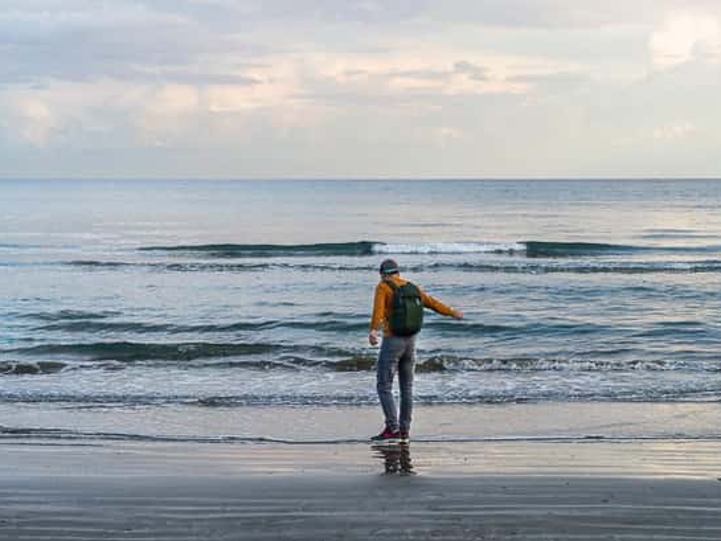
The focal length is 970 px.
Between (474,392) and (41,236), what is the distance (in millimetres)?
36031

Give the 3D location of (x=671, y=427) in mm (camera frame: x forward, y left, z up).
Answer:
(9952, -3197, -1619)

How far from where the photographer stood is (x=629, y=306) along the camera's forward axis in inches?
848

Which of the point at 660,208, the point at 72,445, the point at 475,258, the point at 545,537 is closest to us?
the point at 545,537

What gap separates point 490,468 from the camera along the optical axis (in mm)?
7815

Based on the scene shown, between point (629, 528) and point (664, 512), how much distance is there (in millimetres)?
470

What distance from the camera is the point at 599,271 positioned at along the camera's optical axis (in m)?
28.8

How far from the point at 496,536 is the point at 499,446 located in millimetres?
3039

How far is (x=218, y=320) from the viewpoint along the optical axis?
2027cm

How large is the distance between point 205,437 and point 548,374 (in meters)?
5.89

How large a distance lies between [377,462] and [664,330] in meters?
11.2

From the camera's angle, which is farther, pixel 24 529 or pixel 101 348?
pixel 101 348

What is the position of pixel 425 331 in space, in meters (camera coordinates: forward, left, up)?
(18.30, -1.22, -1.15)

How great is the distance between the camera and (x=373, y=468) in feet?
26.2

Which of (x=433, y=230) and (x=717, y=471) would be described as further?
(x=433, y=230)

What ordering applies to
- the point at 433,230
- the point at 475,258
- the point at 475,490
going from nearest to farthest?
the point at 475,490 < the point at 475,258 < the point at 433,230

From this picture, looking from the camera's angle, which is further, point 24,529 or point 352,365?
point 352,365

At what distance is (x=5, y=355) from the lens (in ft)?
53.3

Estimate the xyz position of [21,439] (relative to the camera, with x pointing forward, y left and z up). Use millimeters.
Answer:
(9324, 3234, -1617)

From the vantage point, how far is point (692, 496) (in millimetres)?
6779

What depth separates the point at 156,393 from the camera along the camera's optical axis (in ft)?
41.8

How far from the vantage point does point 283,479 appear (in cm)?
754

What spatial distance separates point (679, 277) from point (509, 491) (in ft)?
71.6
